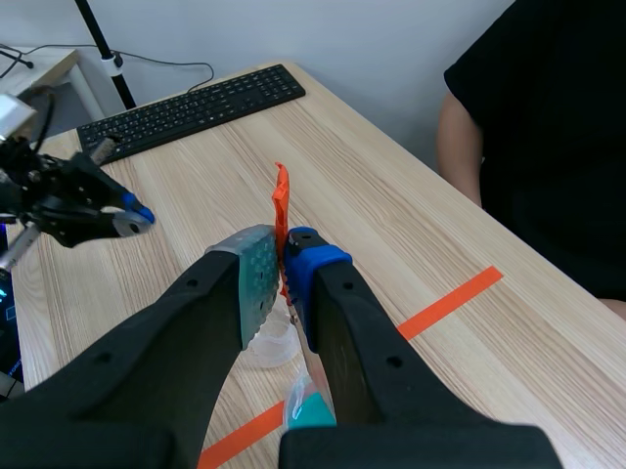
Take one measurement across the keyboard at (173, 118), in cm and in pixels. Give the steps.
Actual size: about 41.5 cm
Edge pixels: (82, 148), (295, 80)
Size in pixels = sqrt((295 - 82)^2 + (148 - 80)^2) = 224 px
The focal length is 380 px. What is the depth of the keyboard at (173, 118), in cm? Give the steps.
Depth = focal length * actual size / size in pixels = 380 * 41.5 / 224 = 70.4 cm
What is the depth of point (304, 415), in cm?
35.4
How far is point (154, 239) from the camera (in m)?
0.54
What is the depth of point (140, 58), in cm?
91.7
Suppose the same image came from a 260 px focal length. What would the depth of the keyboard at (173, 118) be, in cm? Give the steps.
Depth = focal length * actual size / size in pixels = 260 * 41.5 / 224 = 48.2 cm
